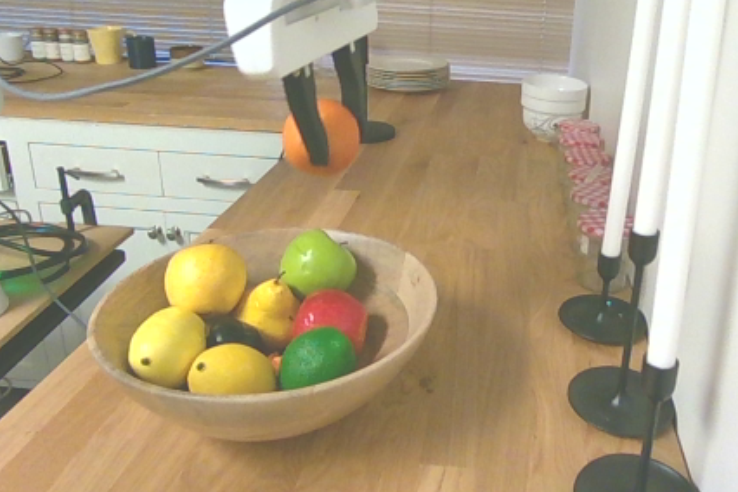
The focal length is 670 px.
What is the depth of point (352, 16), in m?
0.656
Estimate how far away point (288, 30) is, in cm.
55.9
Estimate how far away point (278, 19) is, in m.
0.545
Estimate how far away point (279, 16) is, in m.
0.548
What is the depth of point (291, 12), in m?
0.568
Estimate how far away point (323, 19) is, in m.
0.608
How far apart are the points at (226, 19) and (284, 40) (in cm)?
4.8
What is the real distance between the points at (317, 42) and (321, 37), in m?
0.008
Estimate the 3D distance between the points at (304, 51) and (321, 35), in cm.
3.2
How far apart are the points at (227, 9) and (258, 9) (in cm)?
3.0
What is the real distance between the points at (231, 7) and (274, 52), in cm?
4.9
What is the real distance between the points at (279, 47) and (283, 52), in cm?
0.6
